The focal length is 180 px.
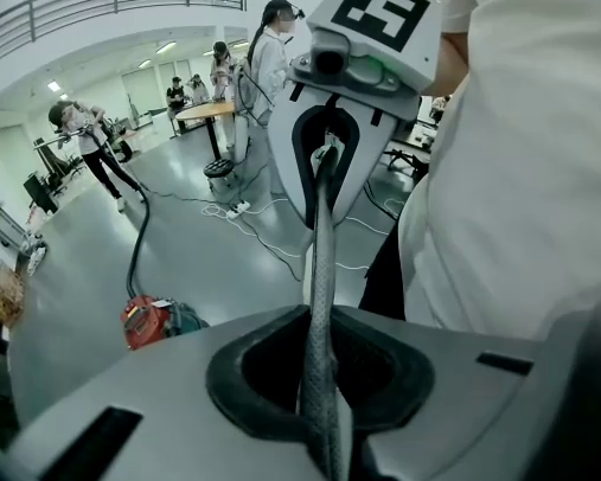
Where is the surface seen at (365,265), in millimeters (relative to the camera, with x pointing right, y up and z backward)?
(496, -202, -1319)

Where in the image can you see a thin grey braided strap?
(320, 267)

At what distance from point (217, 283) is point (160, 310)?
58.2 cm

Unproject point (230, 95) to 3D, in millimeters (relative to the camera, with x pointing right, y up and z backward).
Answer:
(-1021, 1991, -1953)

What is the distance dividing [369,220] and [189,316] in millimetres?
1581

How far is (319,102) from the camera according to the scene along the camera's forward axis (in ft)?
0.38

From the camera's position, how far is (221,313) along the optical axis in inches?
44.47

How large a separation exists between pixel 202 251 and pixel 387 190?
2078 mm

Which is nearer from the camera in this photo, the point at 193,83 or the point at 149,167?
the point at 149,167

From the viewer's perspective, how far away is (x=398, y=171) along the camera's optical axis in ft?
7.40

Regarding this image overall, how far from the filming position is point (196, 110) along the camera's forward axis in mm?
1753

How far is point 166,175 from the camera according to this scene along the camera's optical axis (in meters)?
2.23

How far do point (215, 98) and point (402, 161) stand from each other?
10.031ft

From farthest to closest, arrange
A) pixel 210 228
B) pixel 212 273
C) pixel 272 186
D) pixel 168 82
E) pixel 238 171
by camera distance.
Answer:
pixel 168 82
pixel 238 171
pixel 272 186
pixel 210 228
pixel 212 273

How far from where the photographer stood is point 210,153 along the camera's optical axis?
8.597 feet

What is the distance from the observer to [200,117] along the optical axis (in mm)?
1562

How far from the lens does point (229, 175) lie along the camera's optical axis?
2.11 metres

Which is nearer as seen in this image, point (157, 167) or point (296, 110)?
point (296, 110)
